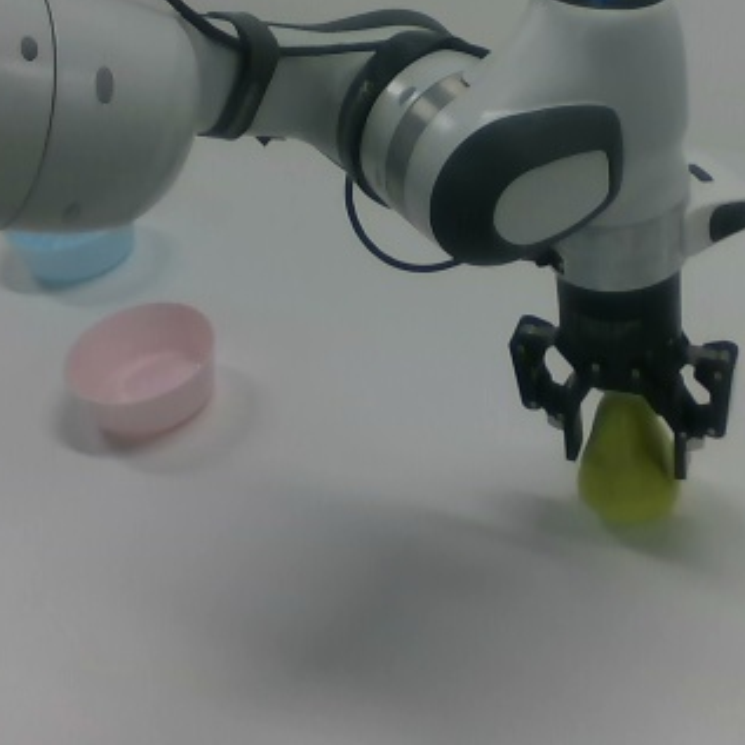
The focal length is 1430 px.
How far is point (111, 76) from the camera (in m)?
0.571
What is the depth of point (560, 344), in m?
0.889
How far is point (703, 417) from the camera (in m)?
0.892
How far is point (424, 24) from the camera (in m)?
0.802
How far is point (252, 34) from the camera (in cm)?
73.7
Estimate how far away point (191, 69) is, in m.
0.617
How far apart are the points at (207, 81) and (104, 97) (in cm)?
15.3
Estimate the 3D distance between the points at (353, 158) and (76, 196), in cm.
22.2
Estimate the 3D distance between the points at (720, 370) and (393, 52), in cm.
28.0
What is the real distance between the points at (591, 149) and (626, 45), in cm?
5.6
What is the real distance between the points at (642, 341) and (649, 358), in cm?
3.6
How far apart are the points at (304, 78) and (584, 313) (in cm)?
21.8
